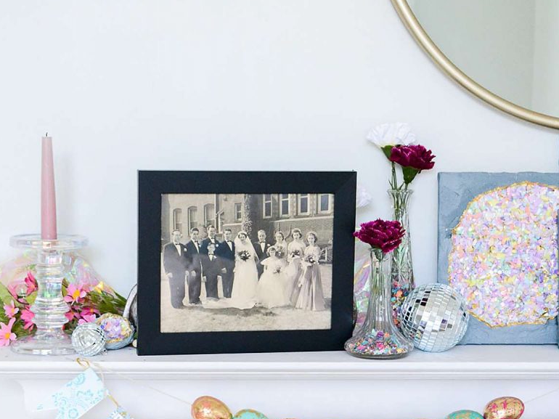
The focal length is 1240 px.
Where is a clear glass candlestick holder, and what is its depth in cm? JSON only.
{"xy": [49, 293], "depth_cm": 171.4}
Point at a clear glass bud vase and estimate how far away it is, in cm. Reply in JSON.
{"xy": [401, 253], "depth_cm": 180.3}
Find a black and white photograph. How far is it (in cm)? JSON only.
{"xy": [245, 260], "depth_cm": 173.3}
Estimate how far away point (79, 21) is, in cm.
179.4
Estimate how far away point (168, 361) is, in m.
1.682
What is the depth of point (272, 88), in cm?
182.6
